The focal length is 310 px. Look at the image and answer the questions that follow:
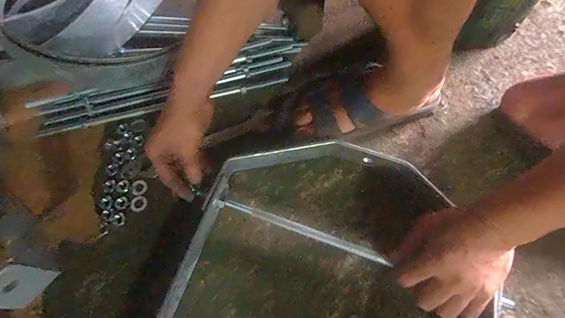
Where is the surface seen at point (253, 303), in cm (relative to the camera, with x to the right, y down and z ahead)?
(-3.8, 19.1, 40.6)

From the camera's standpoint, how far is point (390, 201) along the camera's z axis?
1.410 ft

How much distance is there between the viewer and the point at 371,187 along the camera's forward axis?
44.8 centimetres

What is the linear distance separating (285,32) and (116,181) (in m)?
0.380

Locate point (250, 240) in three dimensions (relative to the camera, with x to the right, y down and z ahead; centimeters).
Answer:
(-4.6, 11.6, 43.8)

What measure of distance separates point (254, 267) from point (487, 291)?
0.279m

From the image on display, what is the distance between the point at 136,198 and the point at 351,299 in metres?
0.336

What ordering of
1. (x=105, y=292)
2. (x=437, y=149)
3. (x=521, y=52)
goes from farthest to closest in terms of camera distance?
(x=521, y=52)
(x=437, y=149)
(x=105, y=292)

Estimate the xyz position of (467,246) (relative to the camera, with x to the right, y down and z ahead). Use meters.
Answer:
(0.205, 0.096, 0.340)

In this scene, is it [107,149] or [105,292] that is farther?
[107,149]

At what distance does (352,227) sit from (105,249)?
34.9 centimetres

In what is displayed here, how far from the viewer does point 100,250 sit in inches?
16.81

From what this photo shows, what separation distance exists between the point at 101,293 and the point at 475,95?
2.142ft

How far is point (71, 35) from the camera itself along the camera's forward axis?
1.580 ft

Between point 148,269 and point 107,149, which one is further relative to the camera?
point 107,149

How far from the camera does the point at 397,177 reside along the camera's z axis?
1.434ft

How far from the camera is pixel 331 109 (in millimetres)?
468

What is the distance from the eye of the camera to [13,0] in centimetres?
53.1

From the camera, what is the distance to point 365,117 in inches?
18.10

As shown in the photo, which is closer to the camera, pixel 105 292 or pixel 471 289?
pixel 471 289

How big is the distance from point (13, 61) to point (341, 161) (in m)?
0.582

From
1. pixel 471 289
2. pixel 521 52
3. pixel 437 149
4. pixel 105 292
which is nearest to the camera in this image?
pixel 471 289

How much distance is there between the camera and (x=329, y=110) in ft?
1.536
